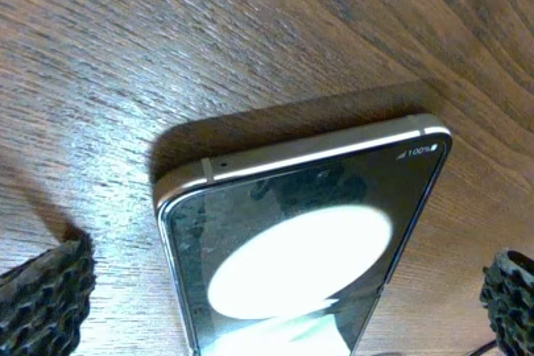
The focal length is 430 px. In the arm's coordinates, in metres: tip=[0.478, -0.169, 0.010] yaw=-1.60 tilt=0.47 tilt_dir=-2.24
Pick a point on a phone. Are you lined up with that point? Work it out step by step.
Phone: at (286, 216)
Where the gripper would land: (274, 227)
Offset right in the image ≈ 0.003 m
Offset up in the image ≈ 0.003 m
Image right, in the arm's axes = (cos(yaw), sin(yaw)) = (cos(-1.60), sin(-1.60)) = (-0.029, -1.000)
Image up, in the arm's axes = (-sin(yaw), cos(yaw)) = (1.000, -0.029)
Move = offset right · image right + offset up · image up = 0.003 · (-0.029, -1.000) + 0.003 · (1.000, -0.029) = (0.003, -0.003) m
New position = tip + move = (0.478, -0.169) + (0.003, -0.003) = (0.481, -0.172) m
Length of the move = √(0.003² + (-0.003)²) = 0.004 m
Lined up (within 0.02 m)? 0.004 < 0.02, so yes
